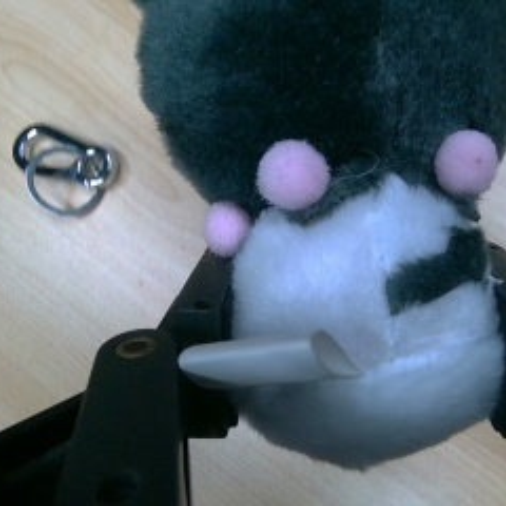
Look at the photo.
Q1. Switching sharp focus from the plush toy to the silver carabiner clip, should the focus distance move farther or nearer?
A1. farther

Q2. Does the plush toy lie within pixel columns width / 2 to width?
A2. yes

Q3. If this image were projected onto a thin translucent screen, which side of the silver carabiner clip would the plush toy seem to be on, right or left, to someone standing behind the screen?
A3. left

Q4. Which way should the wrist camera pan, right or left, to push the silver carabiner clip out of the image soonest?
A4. right

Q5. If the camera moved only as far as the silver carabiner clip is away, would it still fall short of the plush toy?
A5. no

